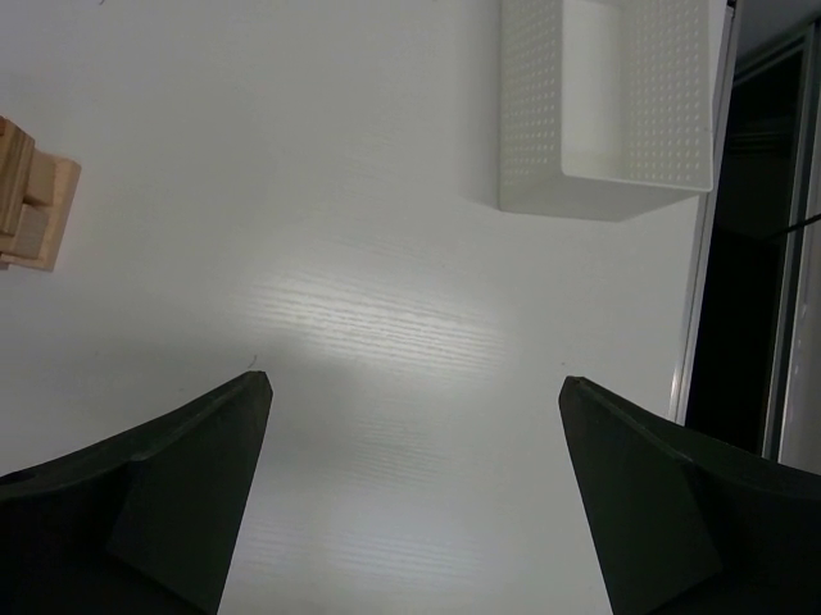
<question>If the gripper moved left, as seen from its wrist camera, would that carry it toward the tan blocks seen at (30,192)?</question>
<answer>yes</answer>
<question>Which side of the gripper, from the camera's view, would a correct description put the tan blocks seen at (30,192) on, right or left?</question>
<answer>left</answer>
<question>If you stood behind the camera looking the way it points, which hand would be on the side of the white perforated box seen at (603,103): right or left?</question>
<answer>right</answer>
